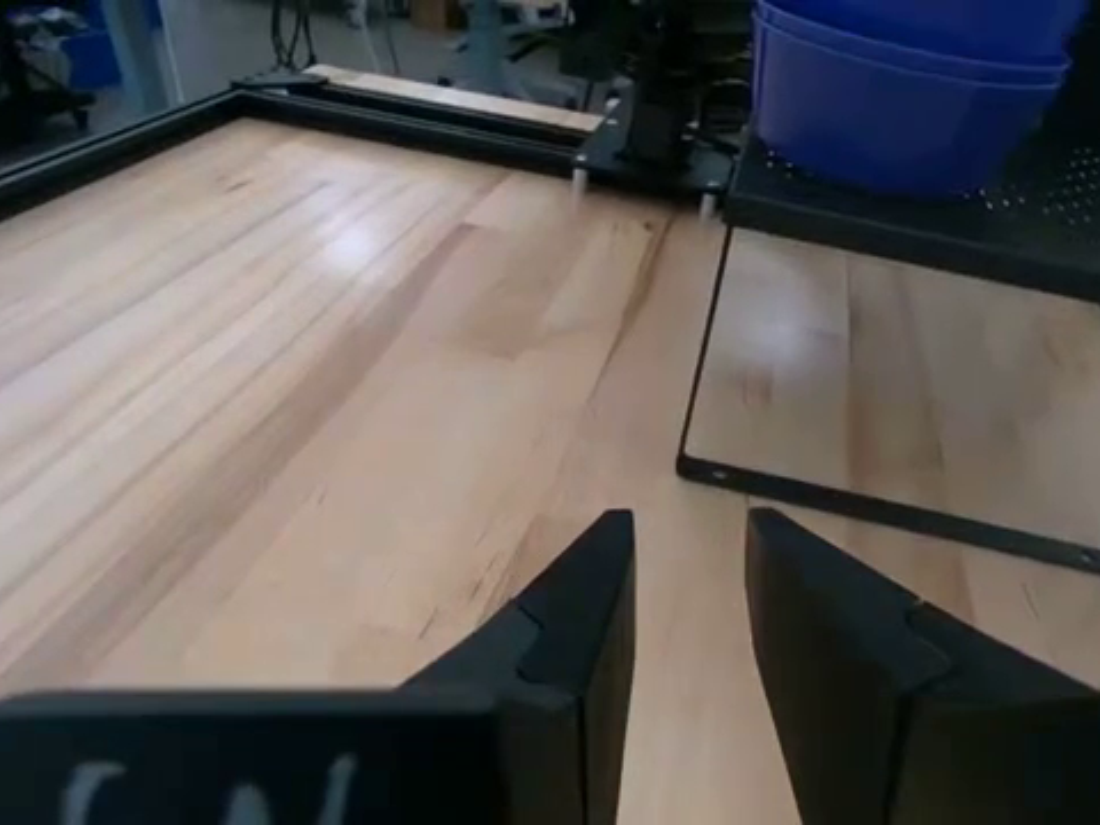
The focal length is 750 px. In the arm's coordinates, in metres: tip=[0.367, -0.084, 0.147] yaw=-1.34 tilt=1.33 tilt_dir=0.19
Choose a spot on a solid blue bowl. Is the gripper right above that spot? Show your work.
Solid blue bowl: pixel (933, 33)
Spot straight below the gripper: below the image
Error right in the image: about 0.082 m
Error up in the image: about 0.194 m
Image right, in the arm's axes = (cos(yaw), sin(yaw)) = (cos(-1.34), sin(-1.34)) = (0.229, -0.973)
Image up, in the arm's axes = (-sin(yaw), cos(yaw)) = (0.973, 0.229)
Move = error right * image right + error up * image up = 0.082 * (0.229, -0.973) + 0.194 * (0.973, 0.229) = (0.208, -0.035) m
Target = tip + move = (0.367, -0.084) + (0.208, -0.035) = (0.575, -0.119) m
Distance to move = sqrt(0.208^2 + (-0.035)^2) = 0.211 m
Lined up (within 0.02 m)? 0.211 >= 0.02, so no
